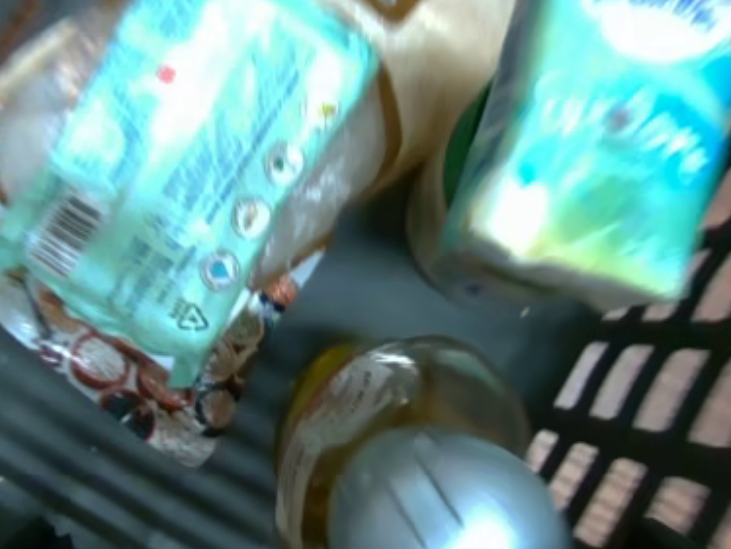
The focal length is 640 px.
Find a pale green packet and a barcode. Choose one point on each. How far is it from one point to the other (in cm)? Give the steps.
Pale green packet: pixel (223, 92), depth: about 18.6 cm
Barcode: pixel (71, 227), depth: about 19.4 cm
Difference across the image: about 6.1 cm
Depth difference = 19.4 - 18.6 = 0.8 cm
Distance = sqrt(difference across the image^2 + depth difference^2) = sqrt(6.1^2 + 0.8^2) = 6.2 cm
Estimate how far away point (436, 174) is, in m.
0.199
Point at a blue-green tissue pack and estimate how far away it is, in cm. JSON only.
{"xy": [597, 153], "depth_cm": 13.9}
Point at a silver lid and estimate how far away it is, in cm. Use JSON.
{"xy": [448, 532], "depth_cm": 7.8}
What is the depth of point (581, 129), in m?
0.139
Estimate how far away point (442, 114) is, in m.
0.238
